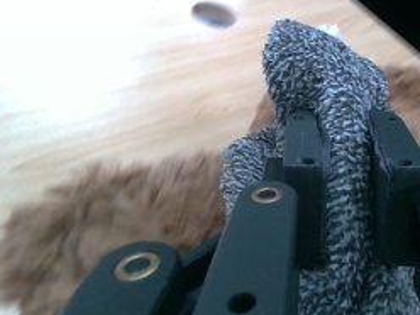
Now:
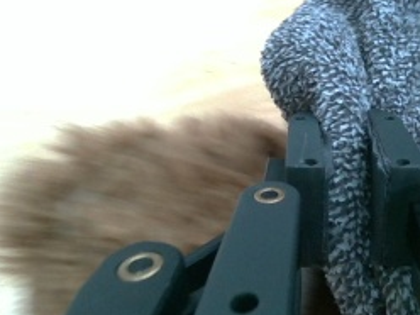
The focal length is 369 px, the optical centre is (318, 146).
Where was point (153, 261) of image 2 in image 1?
on the gripper
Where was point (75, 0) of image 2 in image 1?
[74, 42]
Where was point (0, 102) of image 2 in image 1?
[2, 146]
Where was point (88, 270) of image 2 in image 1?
hidden
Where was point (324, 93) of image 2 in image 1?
moved
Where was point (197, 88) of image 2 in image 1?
[187, 128]
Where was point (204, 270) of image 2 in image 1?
on the gripper
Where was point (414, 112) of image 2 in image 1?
hidden
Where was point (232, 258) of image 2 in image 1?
on the gripper
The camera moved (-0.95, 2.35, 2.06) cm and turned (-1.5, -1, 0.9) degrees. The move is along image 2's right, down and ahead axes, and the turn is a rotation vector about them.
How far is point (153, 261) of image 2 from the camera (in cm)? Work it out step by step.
Match in image 1: it moves with the camera, so can't triangulate
Depth ≈ 6.2 cm
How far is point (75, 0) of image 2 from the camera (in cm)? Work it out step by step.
Match in image 1: (74, 42)
Lens distortion: small
Corrected for the turn = (74, 42) rotated by (1.5, 1, -0.9) degrees = (80, 37)
Parallax in y = 37 − 0 = 37 px
Pixels from centre = 37 − 146 = -109 px
Depth = (focal length × move down − pixels from centre × move ahead) ÷ parallax = (369 × 2.35 − (-109) × 2.06) ÷ 37 = (867.15 − (-224.54)) ÷ 37 = 1091.69 ÷ 37 = 29.5 cm
